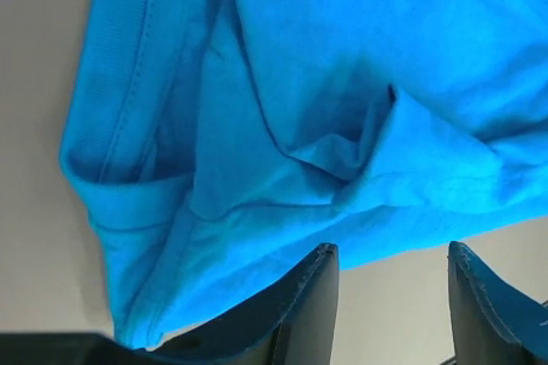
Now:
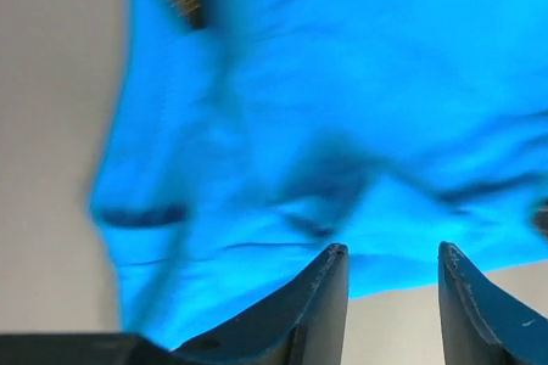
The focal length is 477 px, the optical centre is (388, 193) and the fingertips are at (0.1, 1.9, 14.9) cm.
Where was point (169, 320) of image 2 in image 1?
[171, 299]
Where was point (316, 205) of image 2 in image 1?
[335, 146]
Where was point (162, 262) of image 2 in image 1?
[156, 228]
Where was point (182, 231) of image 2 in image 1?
[178, 189]
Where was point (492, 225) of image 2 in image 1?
[530, 169]
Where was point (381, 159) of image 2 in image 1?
[407, 90]
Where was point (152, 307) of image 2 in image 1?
[148, 284]
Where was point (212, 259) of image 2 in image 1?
[220, 221]
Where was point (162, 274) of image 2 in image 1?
[157, 243]
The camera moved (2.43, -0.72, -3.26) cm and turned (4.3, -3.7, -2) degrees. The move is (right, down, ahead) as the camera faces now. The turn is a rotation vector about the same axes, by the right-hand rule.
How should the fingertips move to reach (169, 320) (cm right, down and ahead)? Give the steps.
Match in image 1: (171, 299)
Lens distortion: small
With the camera's turn undone = (171, 299) rotated by (-4.3, 3.7, 2) degrees = (199, 327)
Parallax in x = 199 - 169 = 30 px
Pixels from centre = 199 - 388 = -189 px
Depth = (focal length * move right - pixels from centre * move ahead) / parallax = (477 * 2.43 - (-189) * (-3.26)) / 30 = (1159.11 - 616.14) / 30 = 542.97 / 30 = 18.1 cm
Right of the camera = (x - centre x) * depth / focal length = (169 - 388) * 18.1 / 477 = -8.3 cm
Down from the camera = (y - centre y) * depth / focal length = (320 - 193) * 18.1 / 477 = 4.8 cm
From the fingertips = (right, down, depth) - fingertips = (-8.3, 4.8, 18.1) - (0.1, 1.9, 14.9) = (-8.4, 2.9, 3.2) cm
Between the fingers? no
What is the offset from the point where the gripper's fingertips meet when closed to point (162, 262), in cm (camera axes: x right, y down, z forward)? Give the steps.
Match in image 1: (156, 228)
Lens distortion: small
With the camera's turn undone = (156, 228) rotated by (-4.3, 3.7, 2) degrees = (190, 255)
Parallax in x = 190 - 162 = 28 px
Pixels from centre = 190 - 388 = -198 px
Depth = (focal length * move right - pixels from centre * move ahead) / parallax = (477 * 2.43 - (-198) * (-3.26)) / 28 = (1159.11 - 645.48) / 28 = 513.63 / 28 = 18.3 cm
Right of the camera = (x - centre x) * depth / focal length = (162 - 388) * 18.3 / 477 = -8.7 cm
Down from the camera = (y - centre y) * depth / focal length = (262 - 193) * 18.3 / 477 = 2.6 cm
From the fingertips = (right, down, depth) - fingertips = (-8.7, 2.6, 18.3) - (0.1, 1.9, 14.9) = (-8.8, 0.7, 3.4) cm
Between the fingers? no
